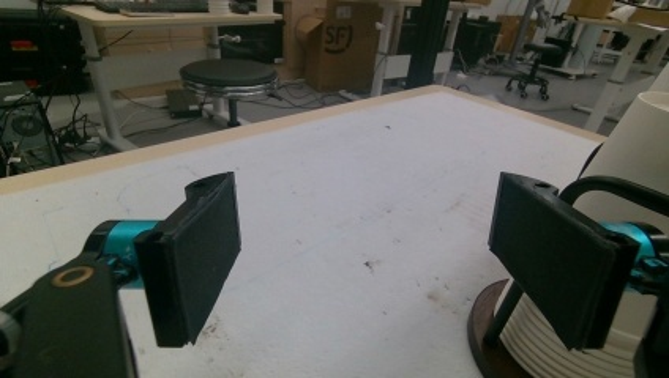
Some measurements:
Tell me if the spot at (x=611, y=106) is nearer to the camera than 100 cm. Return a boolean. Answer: false
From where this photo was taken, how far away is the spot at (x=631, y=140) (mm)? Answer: The depth is 132 mm.
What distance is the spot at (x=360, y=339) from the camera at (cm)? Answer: Roughly 20.8 cm.
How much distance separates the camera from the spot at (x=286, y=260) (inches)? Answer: About 10.1 in.
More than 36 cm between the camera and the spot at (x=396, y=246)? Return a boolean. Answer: false
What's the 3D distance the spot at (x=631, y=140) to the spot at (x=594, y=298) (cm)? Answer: About 10.2 cm apart.
